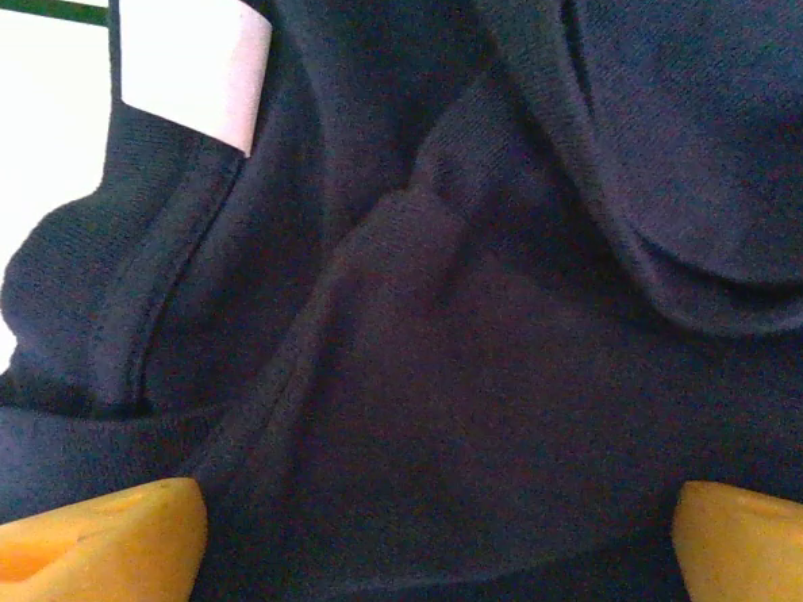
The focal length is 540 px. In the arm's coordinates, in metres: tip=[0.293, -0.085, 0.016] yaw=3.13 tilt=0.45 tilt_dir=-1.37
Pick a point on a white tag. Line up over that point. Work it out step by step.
White tag: pixel (193, 42)
Spot straight below the gripper: (439, 499)
Error right in the picture ≈ -0.044 m
Error up in the picture ≈ 0.082 m
Picture right, in the arm's axes = (cos(yaw), sin(yaw)) = (cos(3.13), sin(3.13)) = (-1.000, 0.012)
Picture up, in the arm's axes = (-sin(yaw), cos(yaw)) = (-0.012, -1.000)
Move = error right × picture right + error up × picture up = -0.044 × (-1.000, 0.012) + 0.082 × (-0.012, -1.000) = (0.043, -0.083) m
New position = tip + move = (0.293, -0.085) + (0.043, -0.083) = (0.336, -0.168) m
Length of the move = √(0.043² + (-0.083)²) = 0.093 m
Lined up to begin with (within 0.02 m)? 0.093 ≥ 0.02, so no
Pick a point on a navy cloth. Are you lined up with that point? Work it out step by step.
Navy cloth: pixel (523, 276)
Spot straight below the gripper: (439, 499)
Error right in the picture ≈ 0.015 m
Error up in the picture ≈ 0.040 m
Picture right, in the arm's axes = (cos(yaw), sin(yaw)) = (cos(3.13), sin(3.13)) = (-1.000, 0.012)
Picture up, in the arm's axes = (-sin(yaw), cos(yaw)) = (-0.012, -1.000)
Move = error right × picture right + error up × picture up = 0.015 × (-1.000, 0.012) + 0.040 × (-0.012, -1.000) = (-0.015, -0.040) m
New position = tip + move = (0.293, -0.085) + (-0.015, -0.040) = (0.278, -0.125) m
Length of the move = √((-0.015)² + (-0.040)²) = 0.043 m
Lined up (within 0.02 m)? 0.043 ≥ 0.02, so no
